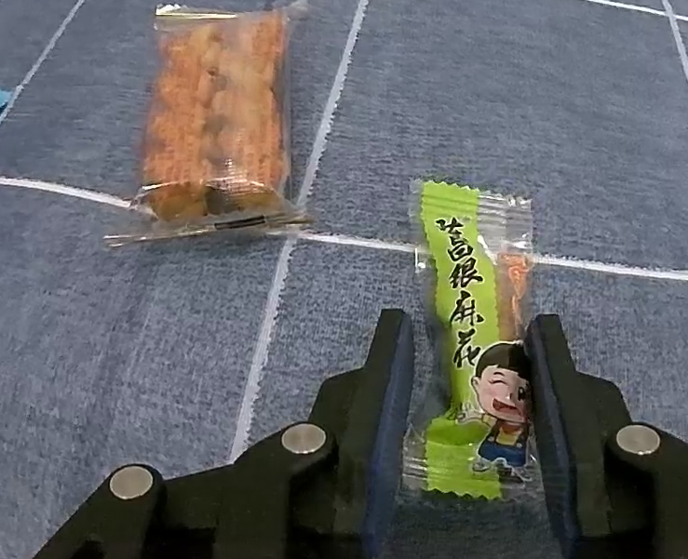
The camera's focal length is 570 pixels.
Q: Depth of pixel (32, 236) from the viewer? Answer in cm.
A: approx. 15.2cm
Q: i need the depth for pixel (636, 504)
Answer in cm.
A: approx. 6.8cm
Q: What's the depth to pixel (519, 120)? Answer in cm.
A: approx. 16.3cm
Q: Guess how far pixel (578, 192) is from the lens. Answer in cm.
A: approx. 14.9cm
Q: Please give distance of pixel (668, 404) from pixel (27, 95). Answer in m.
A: approx. 0.226m
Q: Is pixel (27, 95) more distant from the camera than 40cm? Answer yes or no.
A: no
